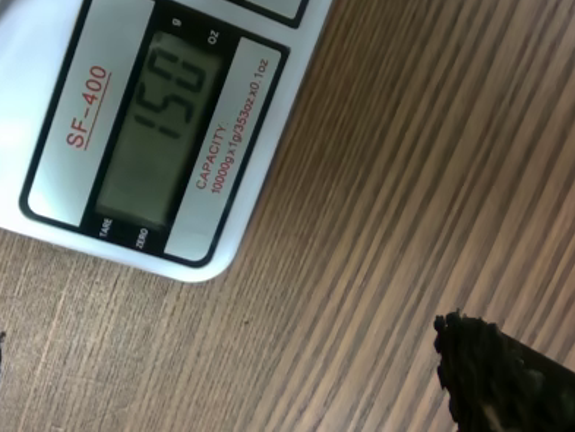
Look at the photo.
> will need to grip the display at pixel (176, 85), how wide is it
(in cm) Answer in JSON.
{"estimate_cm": 2.0}
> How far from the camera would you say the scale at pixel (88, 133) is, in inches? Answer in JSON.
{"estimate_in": 5.0}
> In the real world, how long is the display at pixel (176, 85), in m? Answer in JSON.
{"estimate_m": 0.051}
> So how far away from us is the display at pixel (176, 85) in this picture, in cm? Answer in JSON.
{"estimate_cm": 12.9}
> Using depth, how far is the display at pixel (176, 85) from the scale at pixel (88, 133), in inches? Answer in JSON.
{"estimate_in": 1.1}
